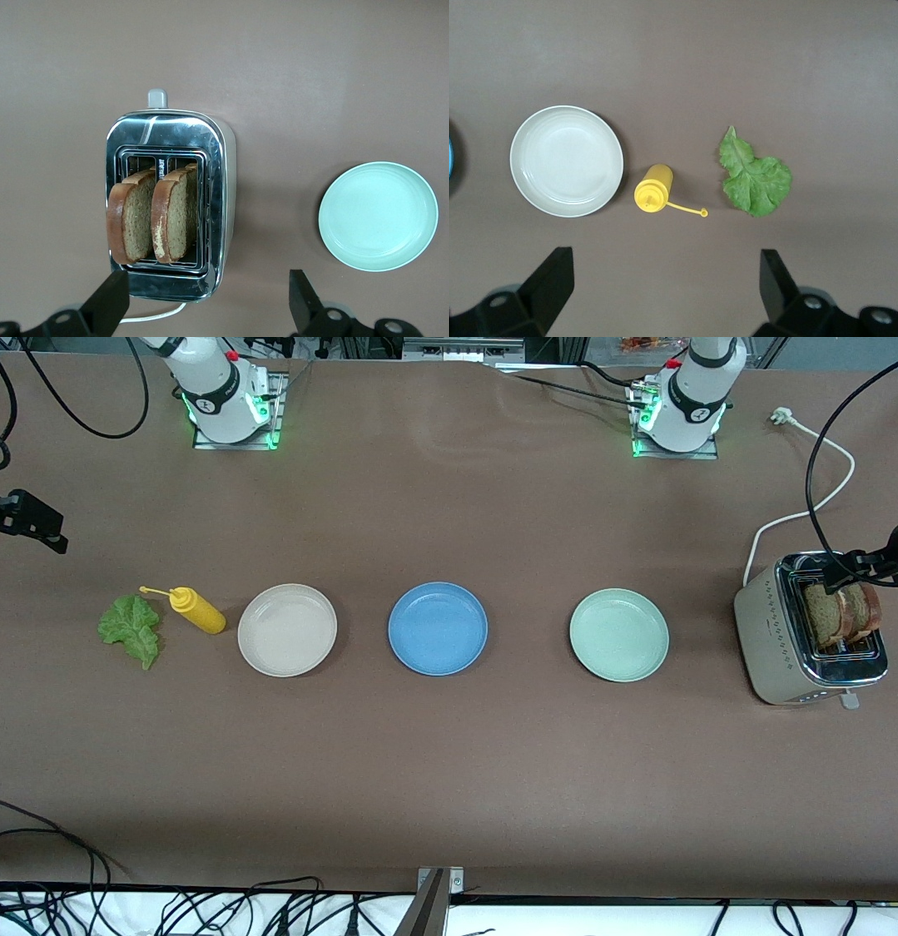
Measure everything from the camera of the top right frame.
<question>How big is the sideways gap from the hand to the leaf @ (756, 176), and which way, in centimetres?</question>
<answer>13.1 centimetres to the right, approximately.</answer>
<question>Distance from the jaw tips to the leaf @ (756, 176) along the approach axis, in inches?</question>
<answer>Around 15.6 inches forward.</answer>
